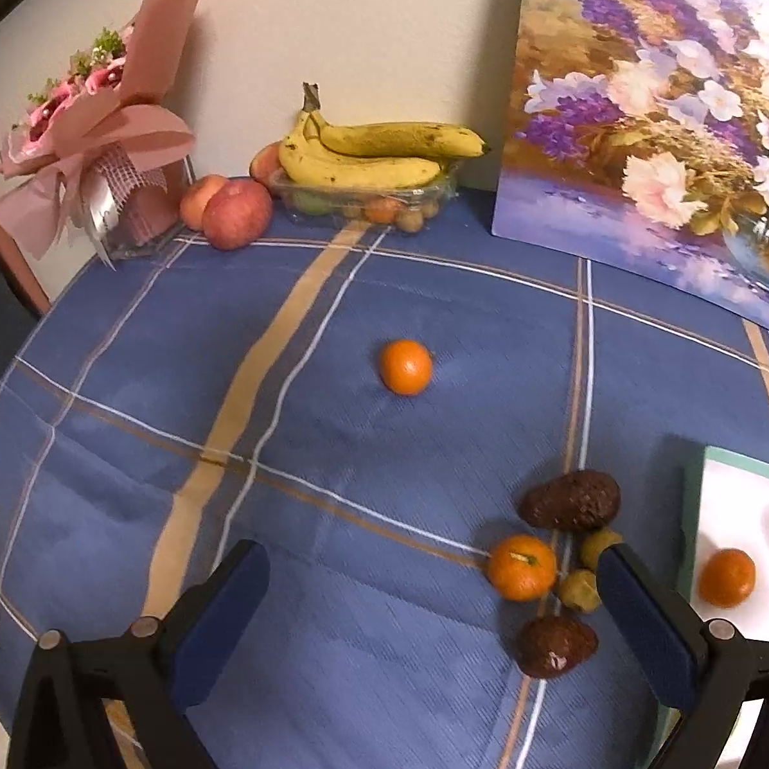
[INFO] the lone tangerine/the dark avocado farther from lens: The lone tangerine.
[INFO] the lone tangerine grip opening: 0.033 m.
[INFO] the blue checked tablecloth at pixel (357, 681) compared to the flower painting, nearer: The blue checked tablecloth.
